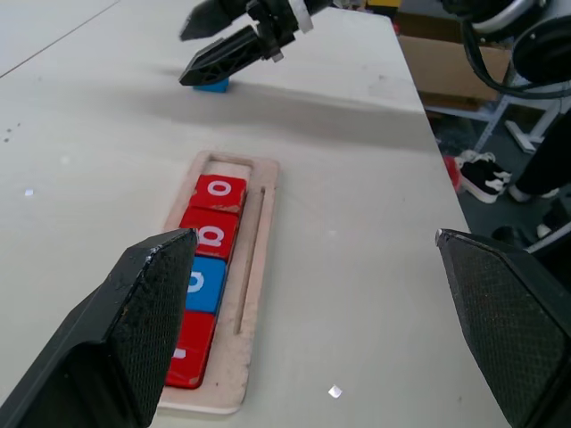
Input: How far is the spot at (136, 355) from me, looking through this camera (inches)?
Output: 2.6 in
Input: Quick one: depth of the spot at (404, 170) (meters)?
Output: 0.277 m
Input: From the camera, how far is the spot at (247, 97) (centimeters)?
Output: 33.1 cm
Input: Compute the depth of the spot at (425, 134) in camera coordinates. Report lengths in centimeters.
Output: 31.9 cm
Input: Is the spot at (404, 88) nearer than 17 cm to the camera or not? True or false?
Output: false
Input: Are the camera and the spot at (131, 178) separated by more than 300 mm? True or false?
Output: false
